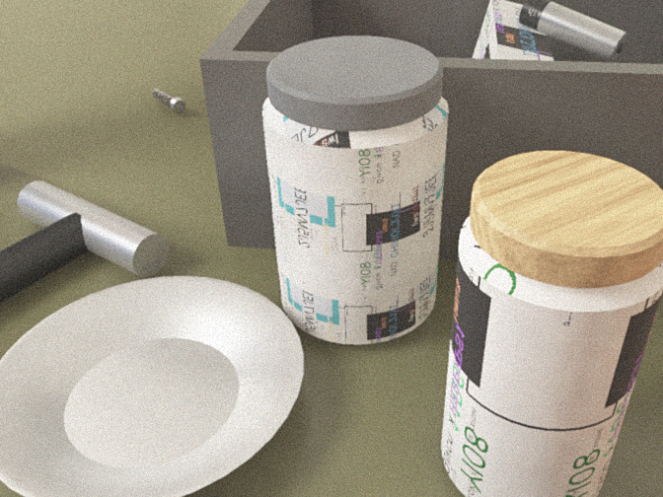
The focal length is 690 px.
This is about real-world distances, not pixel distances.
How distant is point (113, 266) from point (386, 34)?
0.312 meters

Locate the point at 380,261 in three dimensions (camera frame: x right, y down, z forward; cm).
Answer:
(2.3, 0.6, 31.9)

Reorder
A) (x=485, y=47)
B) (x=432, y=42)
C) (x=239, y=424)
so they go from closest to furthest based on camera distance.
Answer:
1. (x=239, y=424)
2. (x=485, y=47)
3. (x=432, y=42)

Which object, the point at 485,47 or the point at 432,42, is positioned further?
the point at 432,42

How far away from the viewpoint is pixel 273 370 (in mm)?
326

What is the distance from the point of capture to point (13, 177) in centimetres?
51.3

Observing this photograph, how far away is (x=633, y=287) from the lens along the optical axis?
0.666 feet

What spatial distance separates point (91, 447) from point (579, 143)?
0.280 metres

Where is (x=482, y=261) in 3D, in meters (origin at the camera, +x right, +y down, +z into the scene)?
(0.048, 0.004, 0.217)

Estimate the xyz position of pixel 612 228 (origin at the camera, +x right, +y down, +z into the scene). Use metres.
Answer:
(0.083, -0.006, 0.200)

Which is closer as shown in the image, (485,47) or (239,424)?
(239,424)

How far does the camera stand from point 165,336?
361 millimetres

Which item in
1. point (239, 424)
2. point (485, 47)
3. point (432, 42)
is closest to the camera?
point (239, 424)

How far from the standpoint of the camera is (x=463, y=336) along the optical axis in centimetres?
23.8

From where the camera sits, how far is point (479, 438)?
0.250 meters

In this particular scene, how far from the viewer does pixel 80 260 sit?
42.6cm

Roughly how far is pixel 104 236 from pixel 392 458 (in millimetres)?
216

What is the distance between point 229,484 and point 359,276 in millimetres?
107

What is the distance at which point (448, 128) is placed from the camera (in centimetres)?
36.4

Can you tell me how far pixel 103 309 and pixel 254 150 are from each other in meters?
0.118

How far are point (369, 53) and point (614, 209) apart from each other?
151mm

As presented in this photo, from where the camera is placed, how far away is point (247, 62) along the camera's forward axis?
36.0 cm
